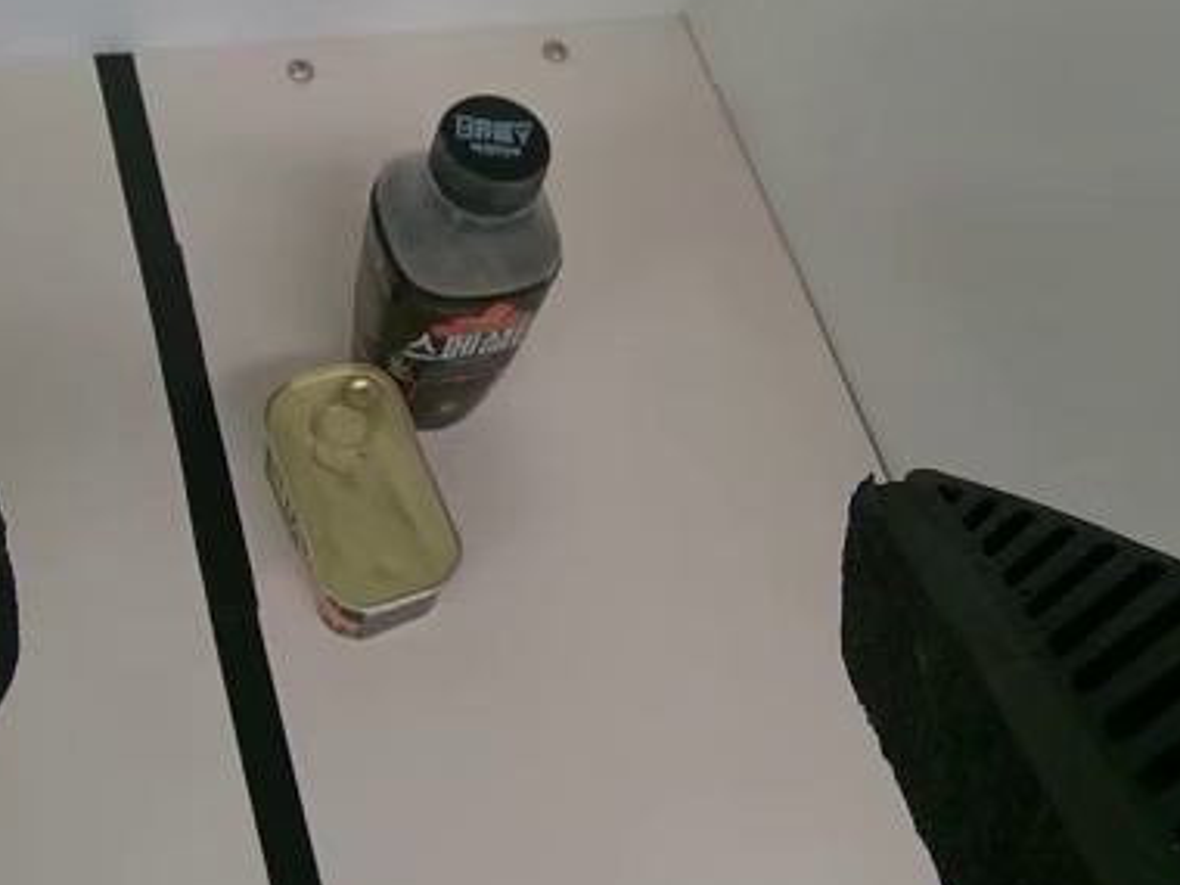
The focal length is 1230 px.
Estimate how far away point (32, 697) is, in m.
0.46
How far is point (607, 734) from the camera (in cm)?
50.2
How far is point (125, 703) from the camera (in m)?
0.46
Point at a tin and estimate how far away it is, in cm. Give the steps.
Location: (361, 501)
Opposite edges: (308, 370), (406, 618)
Size in pixels = √((406 - 308)² + (618 - 370)²) = 267 px
True size ≈ 10.7 cm
Distance = focal length × true size / size in pixels = 1230 × 10.7 / 267 = 49.3 cm
